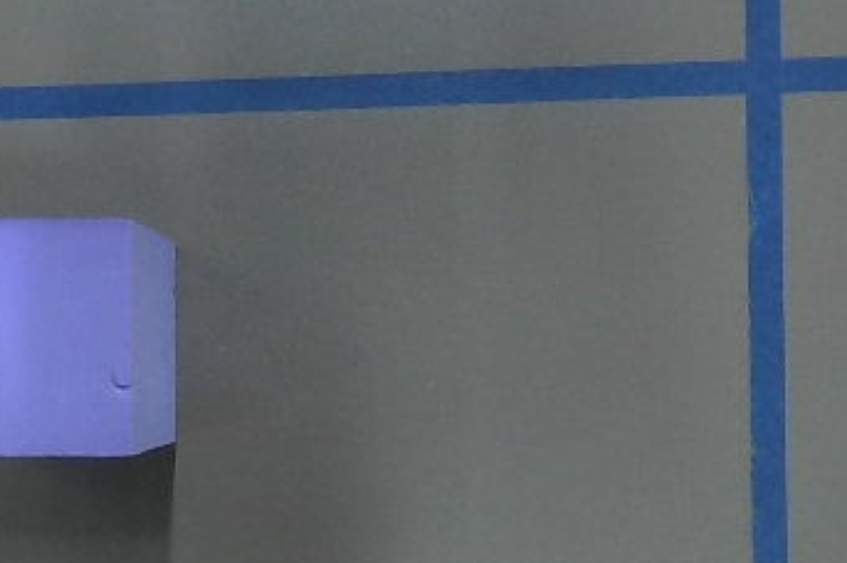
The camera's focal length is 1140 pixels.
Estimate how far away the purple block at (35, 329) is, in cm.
28.7
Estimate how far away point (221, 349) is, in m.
0.34
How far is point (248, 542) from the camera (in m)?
0.34
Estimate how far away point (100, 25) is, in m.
0.35
